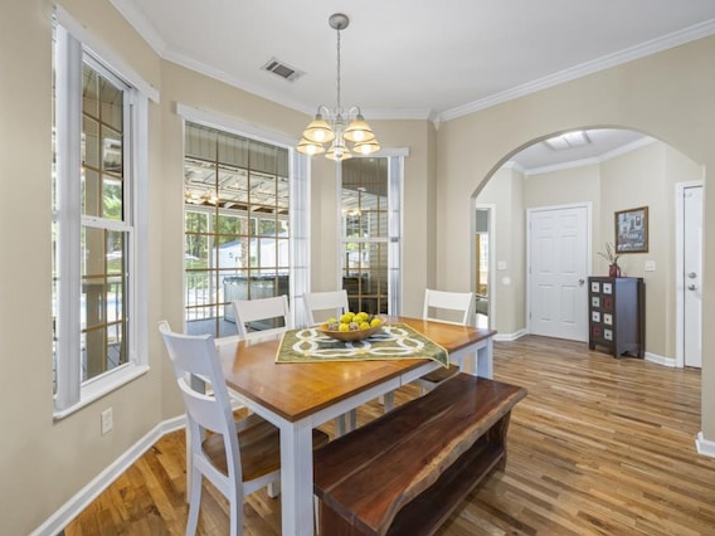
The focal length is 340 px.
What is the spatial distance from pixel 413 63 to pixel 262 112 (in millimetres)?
1353

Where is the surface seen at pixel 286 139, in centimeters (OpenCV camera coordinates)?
(-68, -122, 321)

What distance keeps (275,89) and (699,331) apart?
16.8 ft

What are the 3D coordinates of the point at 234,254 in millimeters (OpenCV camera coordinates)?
(-1076, -116, 2945)

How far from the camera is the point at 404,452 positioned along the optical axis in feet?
4.61

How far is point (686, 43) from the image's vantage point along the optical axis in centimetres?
238

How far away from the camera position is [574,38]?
2.44 meters

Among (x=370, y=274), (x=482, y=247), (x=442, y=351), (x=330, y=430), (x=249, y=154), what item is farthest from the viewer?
(x=482, y=247)

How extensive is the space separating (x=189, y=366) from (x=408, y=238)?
270 centimetres

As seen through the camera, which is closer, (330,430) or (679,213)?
(330,430)

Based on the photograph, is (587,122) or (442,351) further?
(587,122)

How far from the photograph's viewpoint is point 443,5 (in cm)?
209

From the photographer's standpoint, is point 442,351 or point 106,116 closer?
point 442,351

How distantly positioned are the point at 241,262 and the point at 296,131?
1394 mm

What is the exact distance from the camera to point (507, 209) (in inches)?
211

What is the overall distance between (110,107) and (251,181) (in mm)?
1149

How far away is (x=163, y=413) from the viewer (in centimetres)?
241

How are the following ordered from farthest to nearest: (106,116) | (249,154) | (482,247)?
(482,247) → (249,154) → (106,116)

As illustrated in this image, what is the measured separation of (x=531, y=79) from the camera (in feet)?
9.87

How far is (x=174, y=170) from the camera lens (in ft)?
8.18

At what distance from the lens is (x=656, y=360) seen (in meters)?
4.23

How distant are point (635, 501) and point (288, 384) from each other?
1.91 meters

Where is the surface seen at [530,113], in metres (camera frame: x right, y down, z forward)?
(1.53, -1.37, 3.12)
